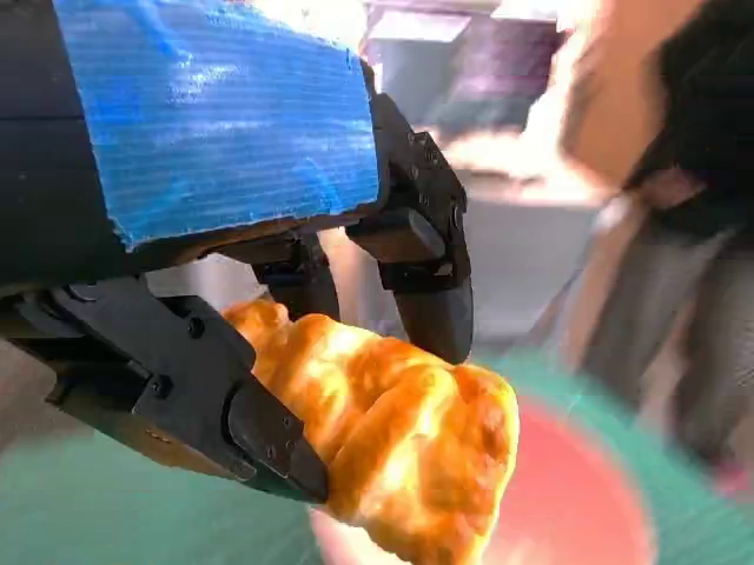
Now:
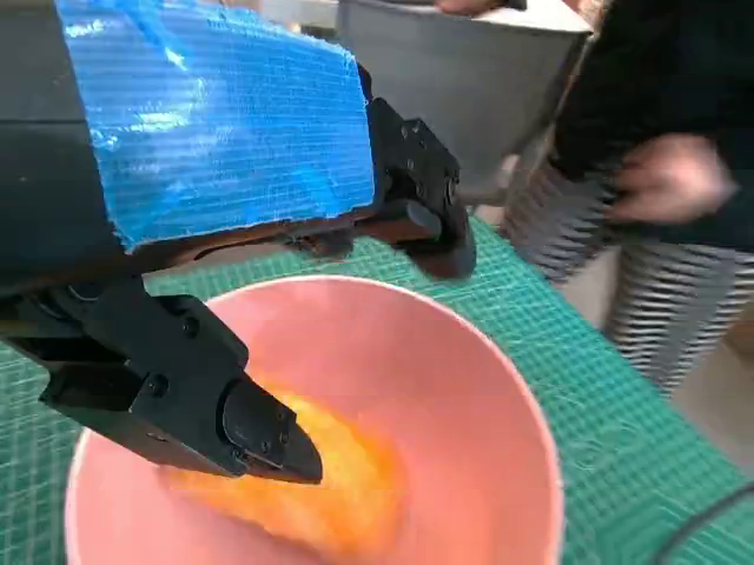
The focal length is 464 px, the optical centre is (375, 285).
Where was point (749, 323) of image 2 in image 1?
out of view
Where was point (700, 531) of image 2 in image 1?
out of view
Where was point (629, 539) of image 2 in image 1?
out of view
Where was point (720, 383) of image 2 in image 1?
out of view
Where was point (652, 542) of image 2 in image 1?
out of view
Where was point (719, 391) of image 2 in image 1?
out of view
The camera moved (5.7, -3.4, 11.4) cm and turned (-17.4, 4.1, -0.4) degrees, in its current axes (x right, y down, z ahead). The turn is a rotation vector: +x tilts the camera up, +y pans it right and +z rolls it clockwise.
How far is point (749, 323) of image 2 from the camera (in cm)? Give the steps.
In image 1: out of view, so can't triangulate
Depth ≈ 122.4 cm
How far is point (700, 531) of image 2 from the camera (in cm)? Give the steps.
In image 1: out of view, so can't triangulate
Depth ≈ 27.5 cm
